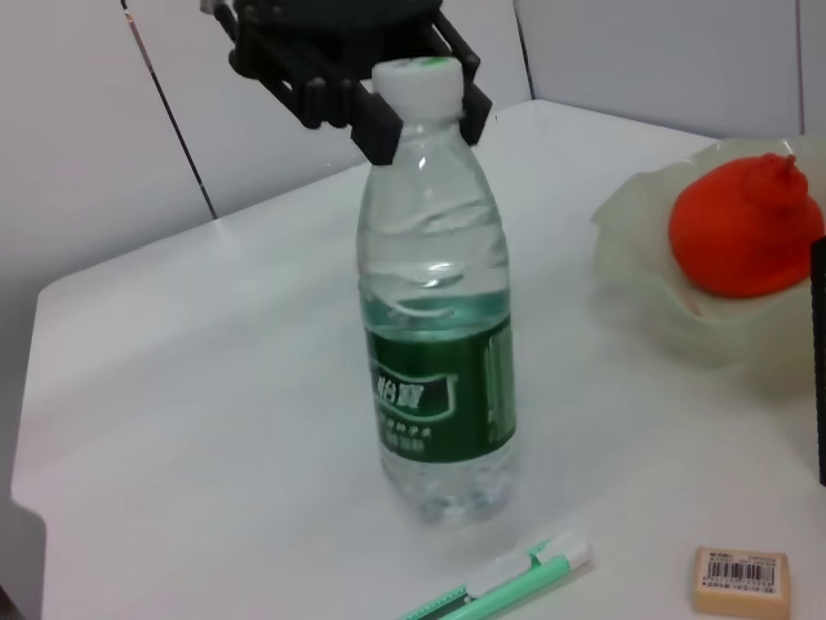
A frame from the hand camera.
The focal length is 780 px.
<question>Measure the width of the bottle at (434,278) from the image. [cm]</question>
<answer>5.7</answer>
